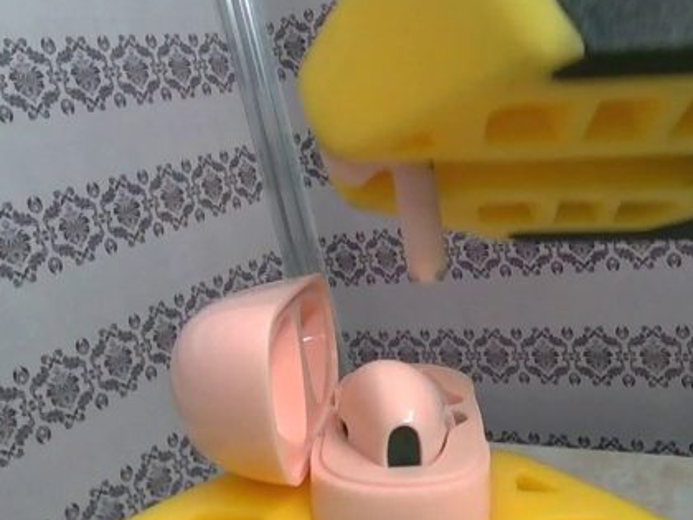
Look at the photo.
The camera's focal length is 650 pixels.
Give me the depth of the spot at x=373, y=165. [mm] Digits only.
91
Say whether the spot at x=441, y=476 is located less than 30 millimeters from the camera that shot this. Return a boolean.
false
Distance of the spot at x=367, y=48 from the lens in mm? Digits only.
79
